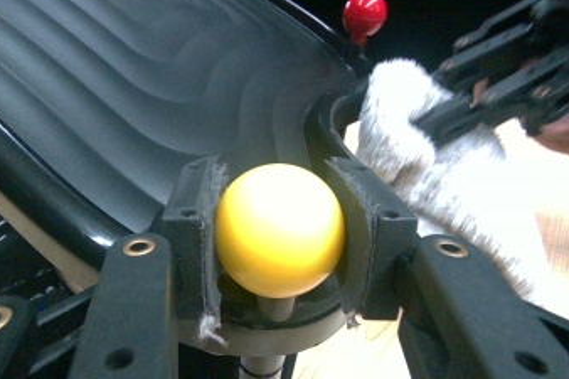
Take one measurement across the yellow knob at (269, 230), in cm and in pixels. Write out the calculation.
Physical size ≈ 2.9 cm
Opposite edges: (216, 230), (344, 230)
Apparent size = 344 - 216 = 128 px
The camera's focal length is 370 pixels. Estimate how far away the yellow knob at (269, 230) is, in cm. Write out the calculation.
Depth = focal length · physical size / apparent size = 370 · 2.9 / 128 = 8.4 cm
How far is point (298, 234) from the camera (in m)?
0.08
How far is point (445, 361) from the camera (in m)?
0.06
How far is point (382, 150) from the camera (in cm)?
19.8
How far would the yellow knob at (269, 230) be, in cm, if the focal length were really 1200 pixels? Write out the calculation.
Depth = focal length · physical size / apparent size = 1200 · 2.9 / 128 = 27.2 cm
